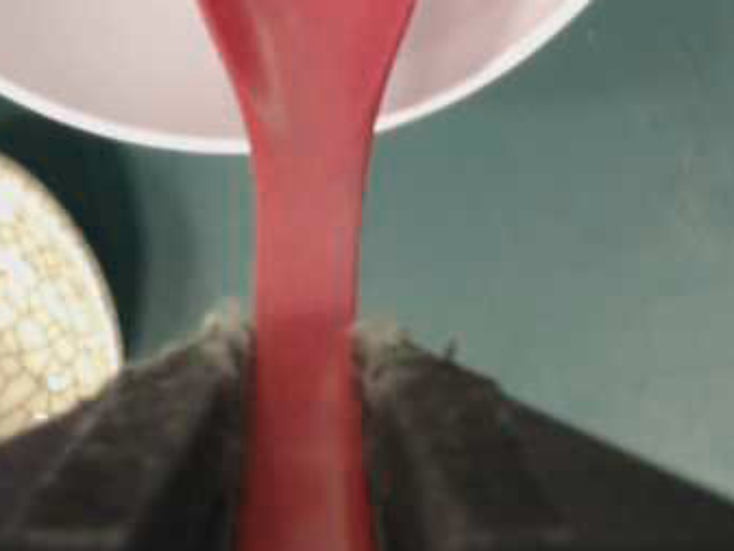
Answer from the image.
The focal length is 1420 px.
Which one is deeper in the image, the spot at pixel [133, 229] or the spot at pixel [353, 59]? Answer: The spot at pixel [133, 229]
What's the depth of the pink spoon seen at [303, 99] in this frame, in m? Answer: Around 0.168 m
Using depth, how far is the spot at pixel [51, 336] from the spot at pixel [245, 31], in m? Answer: Around 0.164 m
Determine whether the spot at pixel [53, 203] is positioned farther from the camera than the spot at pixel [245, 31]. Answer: Yes
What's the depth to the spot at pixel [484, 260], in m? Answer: Around 0.306 m
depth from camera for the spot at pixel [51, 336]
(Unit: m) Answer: Around 0.317 m
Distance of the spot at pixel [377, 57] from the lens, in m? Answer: Around 0.170 m
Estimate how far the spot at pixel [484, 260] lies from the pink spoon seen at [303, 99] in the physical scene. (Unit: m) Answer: Around 0.143 m
